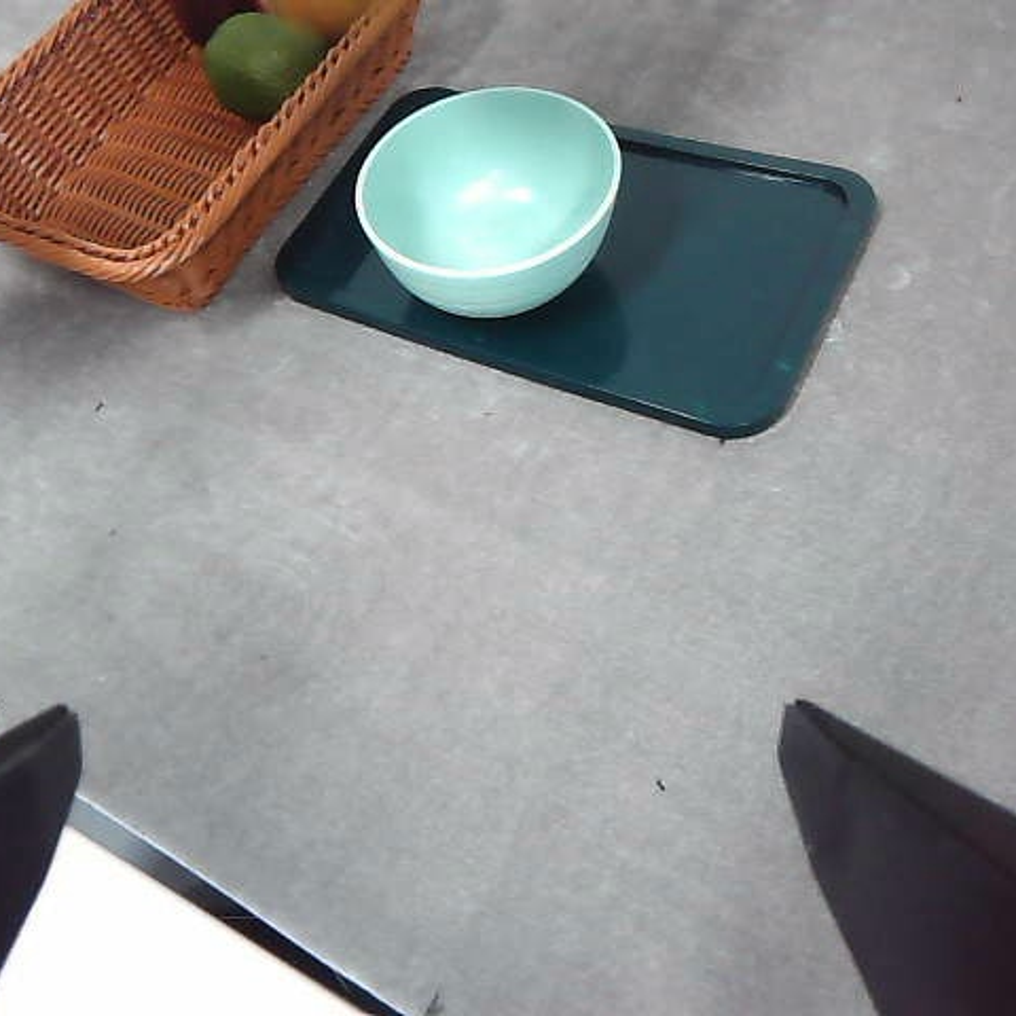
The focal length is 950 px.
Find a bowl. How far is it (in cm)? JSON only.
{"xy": [490, 197], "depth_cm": 48.2}
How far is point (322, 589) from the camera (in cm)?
40.4
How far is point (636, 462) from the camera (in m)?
0.411
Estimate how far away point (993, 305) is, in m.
0.419
